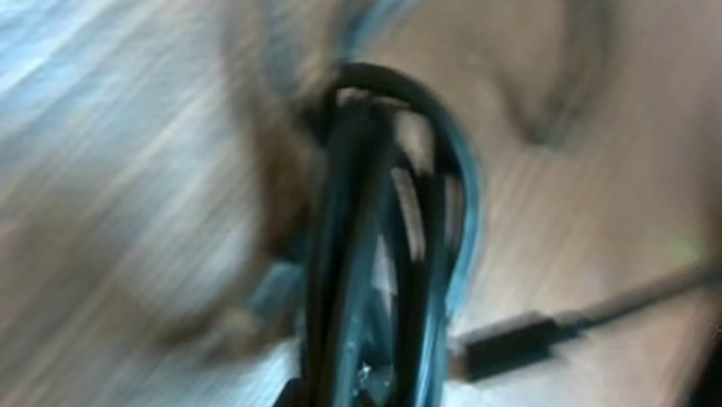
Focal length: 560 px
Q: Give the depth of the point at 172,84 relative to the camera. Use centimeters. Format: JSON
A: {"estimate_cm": 16.8}
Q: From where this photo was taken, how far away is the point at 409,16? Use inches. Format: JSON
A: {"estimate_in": 8.2}
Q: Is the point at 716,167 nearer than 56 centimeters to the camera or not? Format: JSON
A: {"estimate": true}
